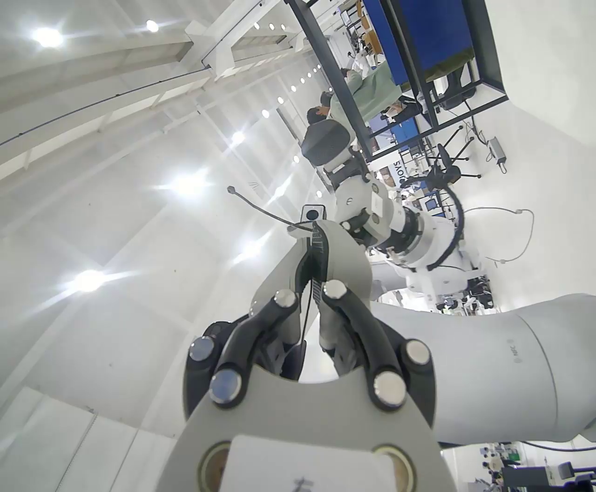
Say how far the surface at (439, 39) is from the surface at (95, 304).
Just about 327.0 centimetres.
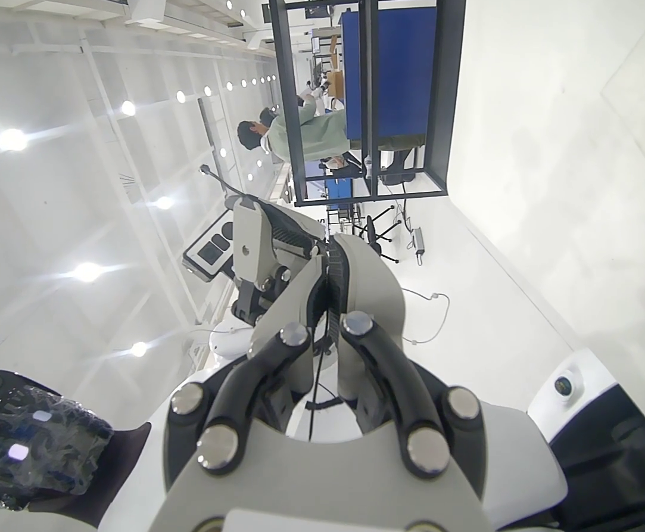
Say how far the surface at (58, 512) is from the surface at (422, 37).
Just about 195.0 centimetres.
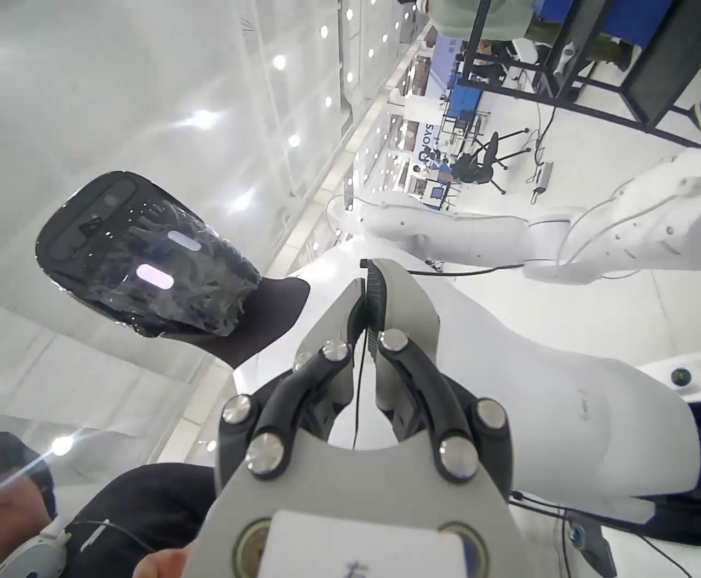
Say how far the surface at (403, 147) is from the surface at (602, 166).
Just about 420.6 centimetres.
